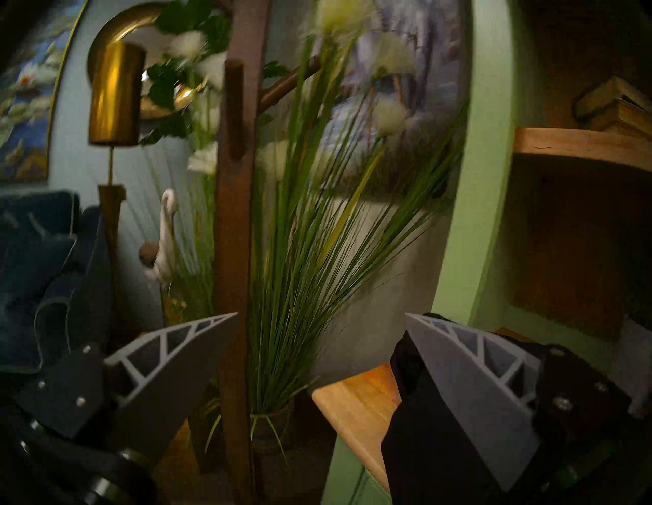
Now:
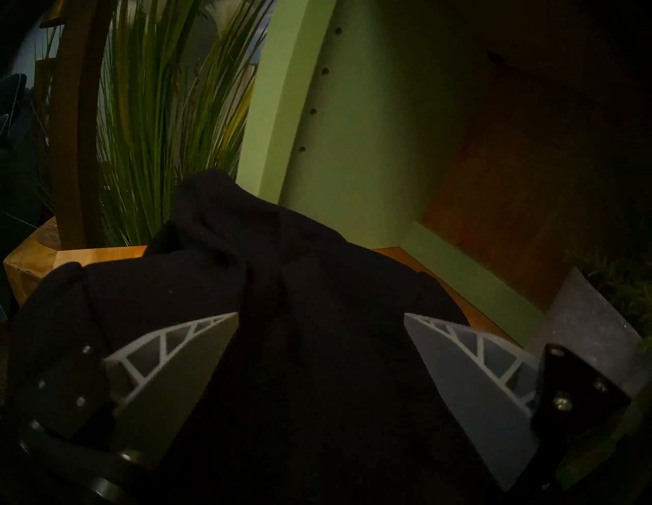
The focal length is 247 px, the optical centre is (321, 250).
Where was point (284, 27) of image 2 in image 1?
[479, 221]
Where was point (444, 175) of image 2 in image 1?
[525, 264]
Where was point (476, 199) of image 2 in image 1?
[552, 278]
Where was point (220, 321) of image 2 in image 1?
on the gripper
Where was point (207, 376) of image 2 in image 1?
on the gripper
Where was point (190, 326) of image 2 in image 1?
on the gripper
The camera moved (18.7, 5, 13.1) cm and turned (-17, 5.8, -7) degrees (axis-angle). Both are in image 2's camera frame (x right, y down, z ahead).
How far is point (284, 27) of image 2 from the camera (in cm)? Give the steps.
Same point in image 1: (479, 221)
Lens distortion: too large to triangulate
Depth by eye ≈ 13.8 cm
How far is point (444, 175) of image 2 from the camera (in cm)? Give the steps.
Same point in image 1: (525, 264)
Lens distortion: too large to triangulate
Depth by eye ≈ 36.5 cm
